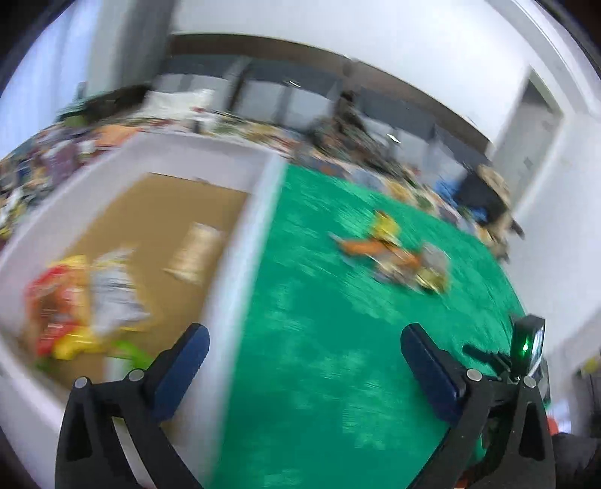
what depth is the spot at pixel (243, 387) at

21.4 cm

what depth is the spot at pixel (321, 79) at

105.3 cm

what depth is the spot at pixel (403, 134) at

118.5 cm

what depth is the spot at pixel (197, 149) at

38.9 cm

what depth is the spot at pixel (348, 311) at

32.8 cm

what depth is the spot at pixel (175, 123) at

87.3 cm

